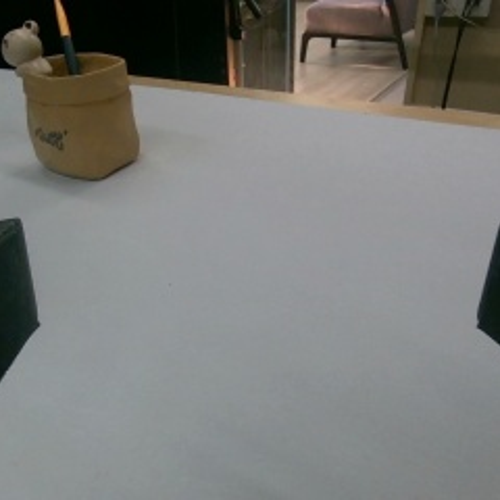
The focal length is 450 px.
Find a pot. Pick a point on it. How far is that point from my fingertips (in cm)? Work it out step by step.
Where the fingertips would meet: pixel (267, 275), depth ~ 11.2 cm
Pot: pixel (82, 115), depth ~ 31.3 cm
Forward = object depth - fingertip depth = 31.3 - 11.2 = 20.1 cm
Right of the fingertips ~ -11.3 cm
Down from the fingertips ~ -9.9 cm
Distance = sqrt(forward**2 + right**2 + down**2) = sqrt(20.1**2 + (-11.3)**2 + (-9.9)**2) = 25.1 cm
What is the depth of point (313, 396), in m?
0.17
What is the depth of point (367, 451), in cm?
15.2
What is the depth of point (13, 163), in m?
0.38
